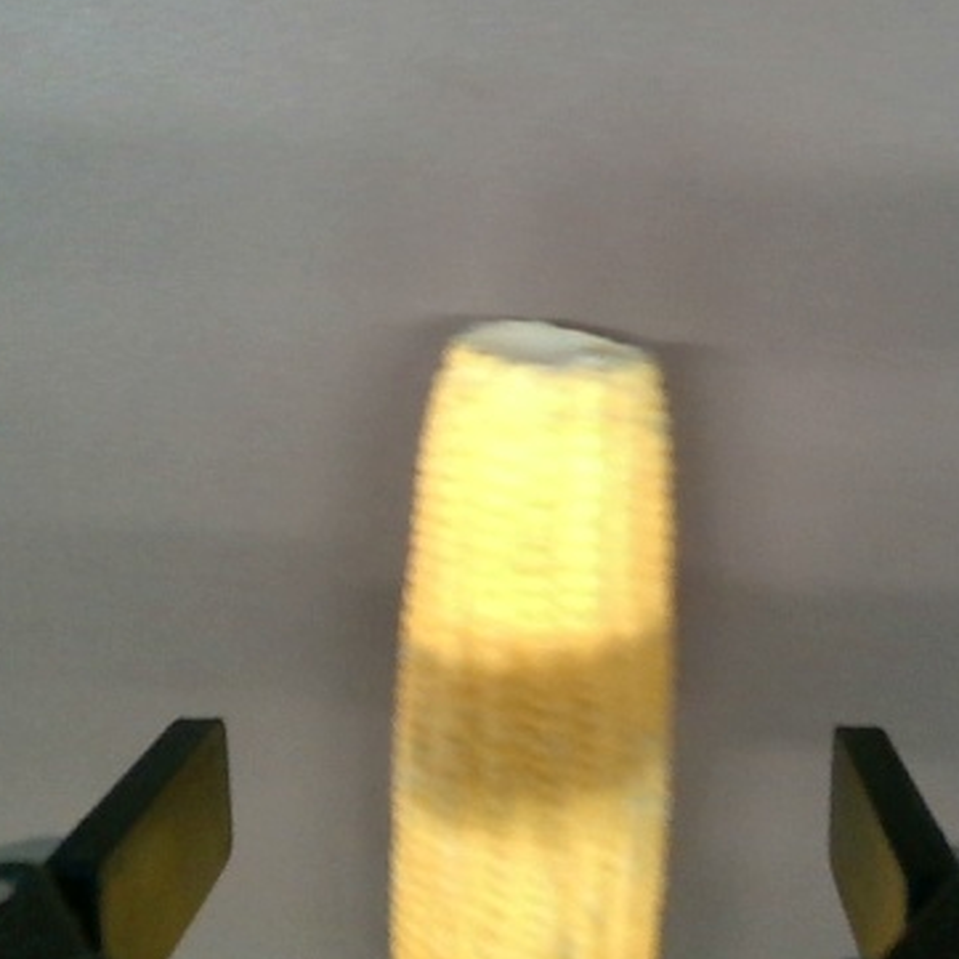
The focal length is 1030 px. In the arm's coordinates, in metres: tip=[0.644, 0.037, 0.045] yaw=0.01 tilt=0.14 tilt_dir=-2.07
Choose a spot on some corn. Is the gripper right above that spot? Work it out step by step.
Corn: pixel (532, 715)
Spot straight below the gripper: (539, 750)
Gap right in the picture ≈ -0.001 m
Gap up in the picture ≈ 0.007 m
Picture right, in the arm's axes = (cos(yaw), sin(yaw)) = (cos(0.01), sin(0.01)) = (1.000, 0.010)
Picture up, in the arm's axes = (-sin(yaw), cos(yaw)) = (-0.010, 1.000)
Move = gap right × picture right + gap up × picture up = -0.001 × (1.000, 0.010) + 0.007 × (-0.010, 1.000) = (-0.001, 0.007) m
Goal = tip + move = (0.644, 0.037) + (-0.001, 0.007) = (0.643, 0.044) m
Length of the move = √((-0.001)² + 0.007²) = 0.007 m
Lined up (within 0.02 m)? 0.007 < 0.02, so yes
